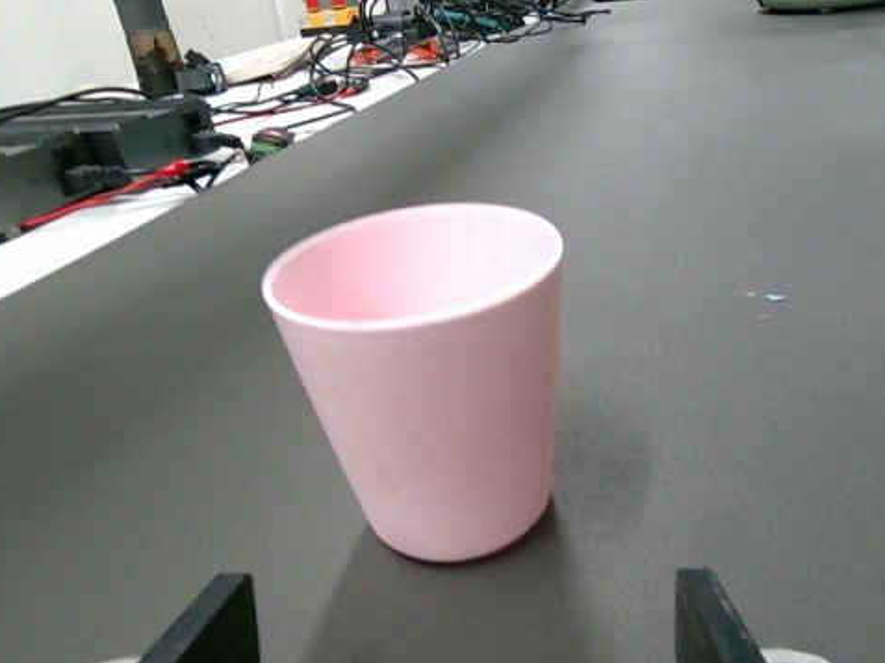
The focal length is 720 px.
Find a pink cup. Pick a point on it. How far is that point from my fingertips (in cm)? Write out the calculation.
Where the fingertips would meet: at (470, 621), depth ≈ 16.4 cm
Pink cup: at (449, 420), depth ≈ 17.0 cm
Ahead = object depth - fingertip depth = 17.0 - 16.4 = 0.6 cm
Right of the fingertips ≈ -0.5 cm
Down from the fingertips ≈ -4.6 cm
Total distance = √(ahead² + right² + down²) = √(0.6² + (-0.5)² + (-4.6)²) = 4.7 cm
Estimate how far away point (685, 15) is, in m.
1.306
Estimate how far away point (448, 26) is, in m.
1.312
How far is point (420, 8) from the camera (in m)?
1.317
